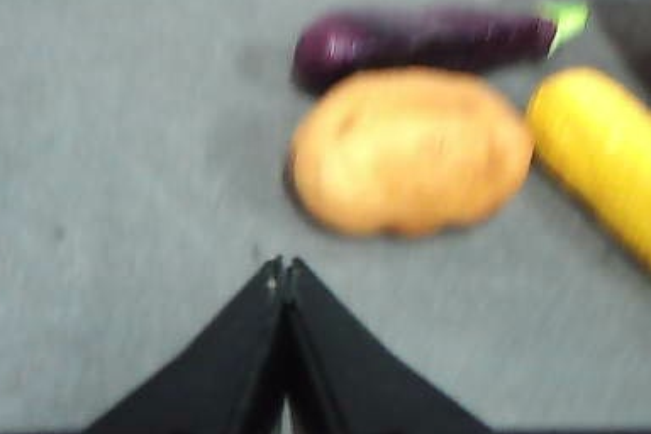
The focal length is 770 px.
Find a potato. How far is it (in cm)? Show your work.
Pixel: (411, 150)
Endpoints: (289, 151), (533, 151)
Apparent span = 533 − 289 = 244 px
Actual span ≈ 9.2 cm
Distance from the camera = focal length × actual span ÷ apparent span = 770 × 9.2 ÷ 244 = 29.0 cm
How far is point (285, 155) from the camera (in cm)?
33.3
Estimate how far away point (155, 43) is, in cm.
38.5
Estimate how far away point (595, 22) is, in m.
0.480
